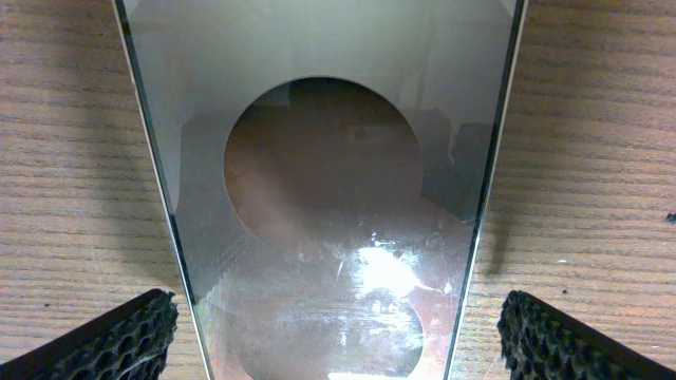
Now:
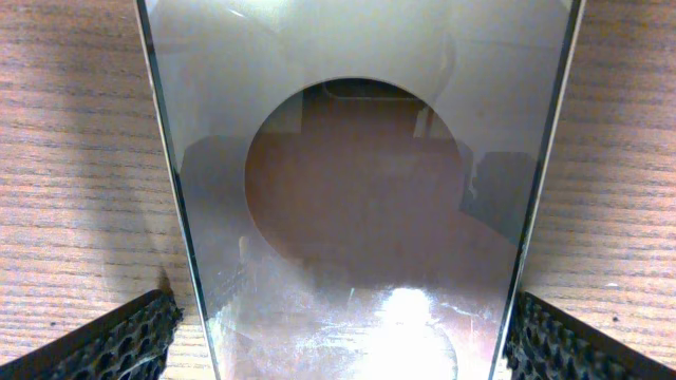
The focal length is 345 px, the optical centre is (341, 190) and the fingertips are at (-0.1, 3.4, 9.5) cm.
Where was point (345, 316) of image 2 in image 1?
[319, 292]
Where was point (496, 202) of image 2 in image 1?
[453, 188]
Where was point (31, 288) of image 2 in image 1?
[24, 272]
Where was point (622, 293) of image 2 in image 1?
[570, 269]
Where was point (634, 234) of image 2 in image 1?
[580, 216]
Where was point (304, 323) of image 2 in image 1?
[283, 299]
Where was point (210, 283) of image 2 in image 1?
[197, 264]
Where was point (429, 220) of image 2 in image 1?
[393, 204]
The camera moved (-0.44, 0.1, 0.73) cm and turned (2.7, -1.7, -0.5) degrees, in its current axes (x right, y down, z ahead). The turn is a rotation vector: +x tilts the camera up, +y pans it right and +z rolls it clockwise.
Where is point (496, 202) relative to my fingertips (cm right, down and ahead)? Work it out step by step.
Same point in image 1: (453, 188)
Lens distortion: small
Without the rotation = (453, 188) rotated by (-2.7, 1.7, 0.5) degrees = (464, 205)
Shift in x = 464 − 496 = -32 px
Pixels from centre = 464 − 341 = 123 px
Depth = (focal length × move right − pixels from centre × move ahead) / shift = (345 × (-0.44) − 123 × 0.73) / (-32) = (-151.8 − 89.79) / (-32) = -241.59 / (-32) = 7.5 cm
Right of the camera = (x − centre x) × depth / focal length = (496 − 341) × 7.5 / 345 = 3.4 cm
Down from the camera = (y − centre y) × depth / focal length = (202 − 190) × 7.5 / 345 = 0.3 cm
From the fingertips = (right, down, depth) − fingertips = (3.4, 0.3, 7.5) − (-0.1, 3.4, 9.5) = (3.5, -3.1, -2.0) cm
If I closed now, would that point be between the fingertips? no
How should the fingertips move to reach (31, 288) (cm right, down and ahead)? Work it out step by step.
Same point in image 1: (24, 272)
Lens distortion: small
Without the rotation = (24, 272) rotated by (-2.7, 1.7, 0.5) degrees = (38, 284)
Shift in x = 38 − 31 = 7 px, too small to triangulate
Estimated depth ≈ 9.5 cm
Right of the camera ≈ -8.7 cm
Down from the camera ≈ 2.8 cm
From the fingertips = (right, down, depth) − fingertips = (-8.7, 2.8, 9.5) − (-0.1, 3.4, 9.5) = (-8.6, -0.6, 0.0) cm
If I closed now, would that point be between the fingertips? no
